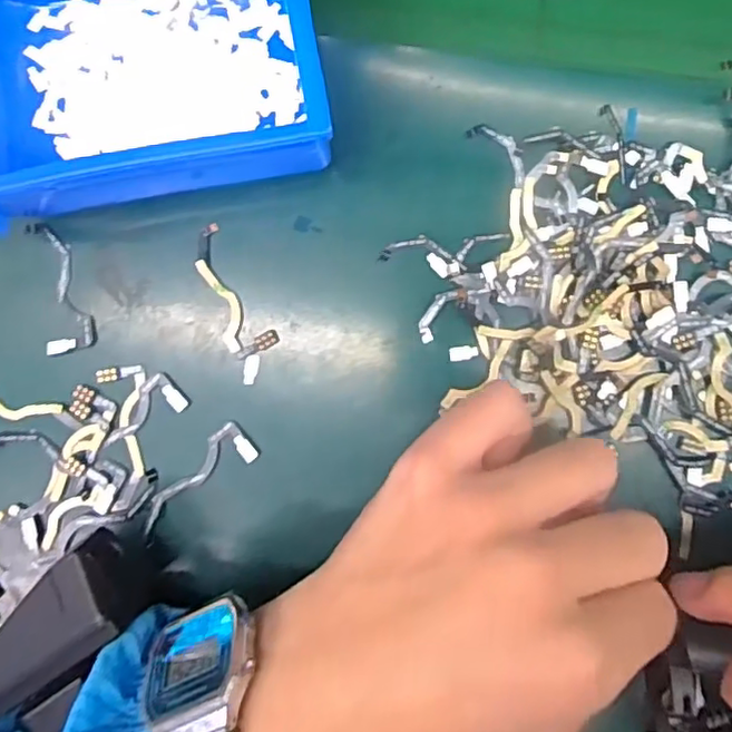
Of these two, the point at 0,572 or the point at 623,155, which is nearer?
the point at 623,155

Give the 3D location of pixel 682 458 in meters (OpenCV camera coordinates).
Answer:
(0.117, 0.032, 0.250)

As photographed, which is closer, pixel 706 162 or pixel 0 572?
pixel 706 162

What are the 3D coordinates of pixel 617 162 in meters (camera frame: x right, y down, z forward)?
(0.098, -0.080, 0.244)

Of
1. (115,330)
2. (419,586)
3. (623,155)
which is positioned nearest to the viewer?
(419,586)

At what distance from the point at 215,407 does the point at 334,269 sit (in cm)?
7.0

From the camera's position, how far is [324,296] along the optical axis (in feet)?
0.860

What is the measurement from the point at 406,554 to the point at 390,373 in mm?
78

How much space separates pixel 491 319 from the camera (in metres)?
0.255

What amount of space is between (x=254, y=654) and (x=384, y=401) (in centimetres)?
9.4

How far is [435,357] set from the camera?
258 millimetres

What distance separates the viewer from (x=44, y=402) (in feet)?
0.884

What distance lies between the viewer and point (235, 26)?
24.9cm

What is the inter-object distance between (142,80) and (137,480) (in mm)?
157

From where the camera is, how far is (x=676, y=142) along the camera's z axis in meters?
0.243

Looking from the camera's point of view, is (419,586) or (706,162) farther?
(706,162)

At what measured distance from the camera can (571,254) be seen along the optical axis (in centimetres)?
24.5

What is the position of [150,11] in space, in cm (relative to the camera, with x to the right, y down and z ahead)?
(-8.8, -14.5, 25.4)

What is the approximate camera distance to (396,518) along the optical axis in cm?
21.0

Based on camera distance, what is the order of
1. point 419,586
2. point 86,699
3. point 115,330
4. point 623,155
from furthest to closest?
1. point 115,330
2. point 623,155
3. point 86,699
4. point 419,586

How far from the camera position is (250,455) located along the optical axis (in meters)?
0.265

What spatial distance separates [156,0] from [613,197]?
200 millimetres

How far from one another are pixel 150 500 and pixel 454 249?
0.493 feet
